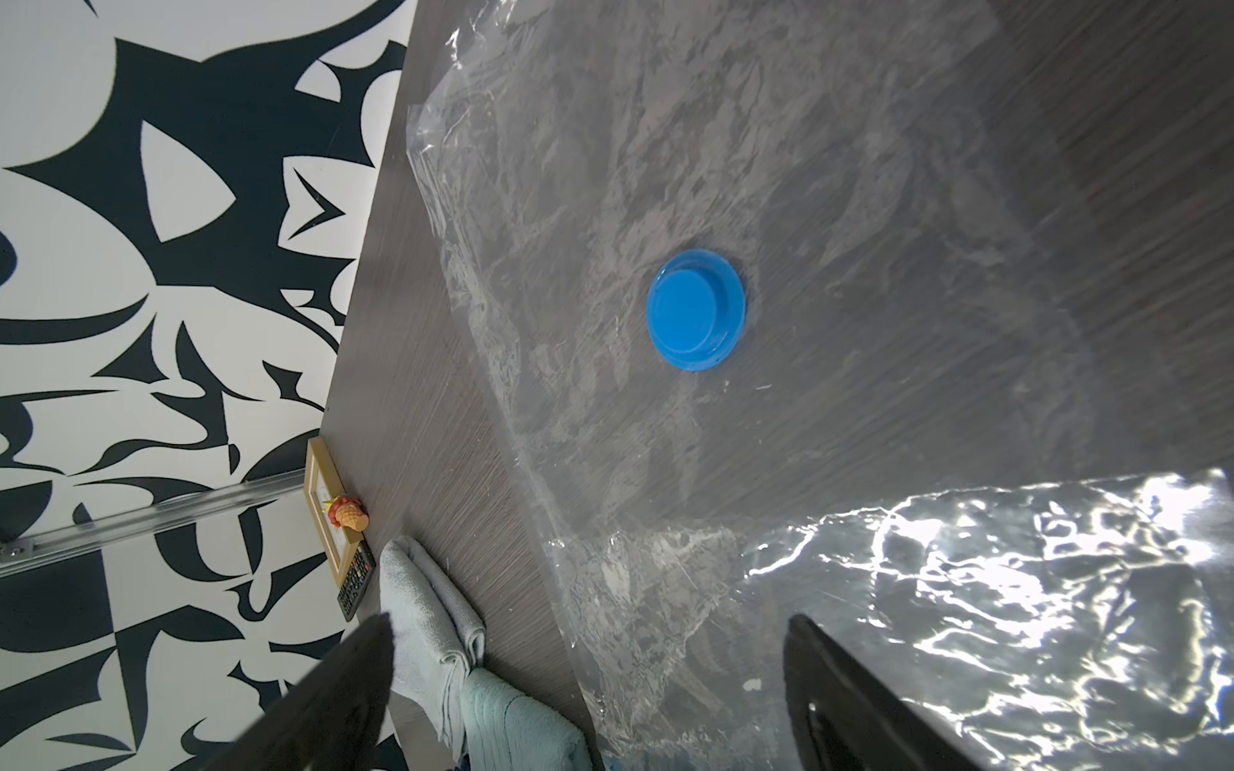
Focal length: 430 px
Can you estimate how wide the round blue valve cap seen at [696, 301] actually is?
Roughly 46 millimeters.
So how far away from us is the round blue valve cap seen at [696, 301] in this picture?
Its depth is about 198 millimeters.
Checking: how far is the pale blue towel seen at [520, 737] from my camera right now?
That's 351 millimeters.
